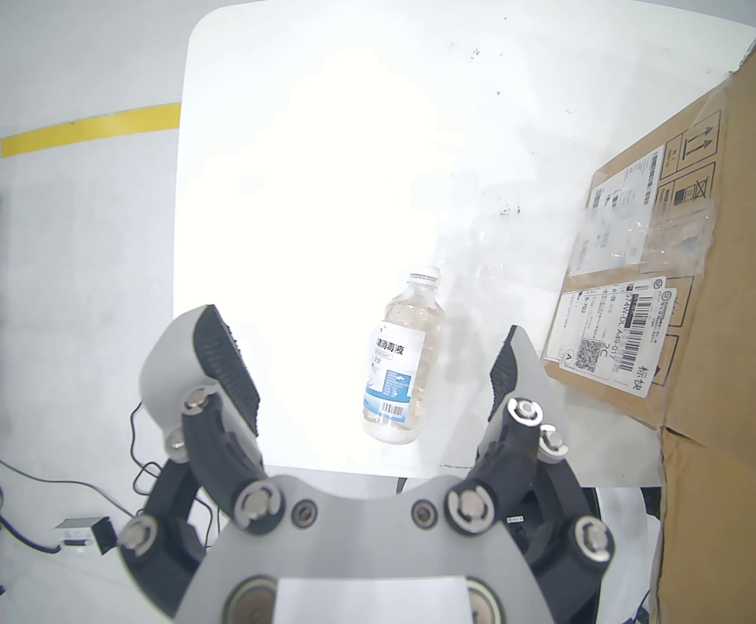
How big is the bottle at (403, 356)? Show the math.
Physical span ≈ 18.0 cm
Opposite edges: (384, 441), (425, 265)
Span in pixels = √((425 - 384)² + (441 - 265)²) = 181 px
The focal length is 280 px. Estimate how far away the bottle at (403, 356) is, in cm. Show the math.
Depth = focal length × physical span / span in pixels = 280 × 18.0 / 181 = 27.8 cm
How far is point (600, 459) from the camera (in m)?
0.31
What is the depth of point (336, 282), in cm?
34.3
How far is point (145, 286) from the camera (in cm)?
100.9
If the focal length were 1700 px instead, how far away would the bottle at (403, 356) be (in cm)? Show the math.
Depth = focal length × physical span / span in pixels = 1700 × 18.0 / 181 = 169.1 cm
